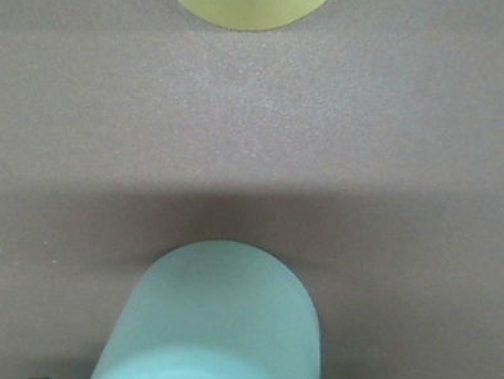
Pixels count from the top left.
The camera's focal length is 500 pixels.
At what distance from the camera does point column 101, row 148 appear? 18.4 cm.
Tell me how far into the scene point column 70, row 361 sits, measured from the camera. 18.9 cm.
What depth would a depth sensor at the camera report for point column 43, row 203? 18.5 cm.
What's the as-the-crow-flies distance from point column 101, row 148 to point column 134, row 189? 2.0 cm.
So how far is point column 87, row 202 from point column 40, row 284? 3.7 cm.
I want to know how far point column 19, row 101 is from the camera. 18.3 cm.
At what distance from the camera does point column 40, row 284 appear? 18.7 cm.
